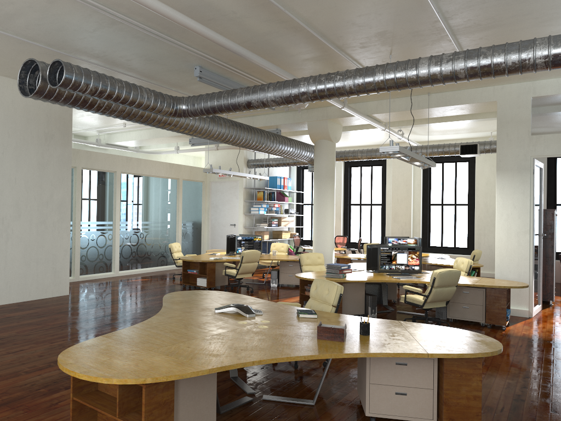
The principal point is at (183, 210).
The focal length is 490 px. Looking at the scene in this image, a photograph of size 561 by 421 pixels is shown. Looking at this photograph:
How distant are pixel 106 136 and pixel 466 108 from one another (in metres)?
10.4

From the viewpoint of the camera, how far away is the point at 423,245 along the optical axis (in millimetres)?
16724

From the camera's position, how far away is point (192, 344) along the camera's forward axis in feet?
13.2

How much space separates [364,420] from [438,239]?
21144 millimetres

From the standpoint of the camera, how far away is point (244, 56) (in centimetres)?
671

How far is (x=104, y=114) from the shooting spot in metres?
7.44

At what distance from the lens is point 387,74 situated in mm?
5840

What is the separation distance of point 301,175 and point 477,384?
15983 mm

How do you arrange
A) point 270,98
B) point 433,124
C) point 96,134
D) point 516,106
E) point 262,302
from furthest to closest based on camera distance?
point 96,134 > point 433,124 > point 516,106 > point 270,98 > point 262,302

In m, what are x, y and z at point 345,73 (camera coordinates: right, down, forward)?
(2.06, -1.74, 6.17)

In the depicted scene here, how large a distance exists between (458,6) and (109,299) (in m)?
7.86

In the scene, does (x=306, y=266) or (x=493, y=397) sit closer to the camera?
(x=493, y=397)

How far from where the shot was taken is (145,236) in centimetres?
1513

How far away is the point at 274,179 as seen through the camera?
17.6 meters

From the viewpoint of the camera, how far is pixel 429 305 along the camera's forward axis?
7928 mm

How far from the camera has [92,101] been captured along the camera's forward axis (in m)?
7.02

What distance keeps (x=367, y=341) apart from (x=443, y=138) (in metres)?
13.9

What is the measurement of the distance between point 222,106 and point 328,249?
19.7 feet

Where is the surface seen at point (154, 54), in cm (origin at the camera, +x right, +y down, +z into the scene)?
(-48, -256, 798)

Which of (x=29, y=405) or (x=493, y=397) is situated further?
(x=493, y=397)

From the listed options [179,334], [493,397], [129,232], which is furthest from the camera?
[129,232]

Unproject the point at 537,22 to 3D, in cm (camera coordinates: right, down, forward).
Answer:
(468, -249, 642)
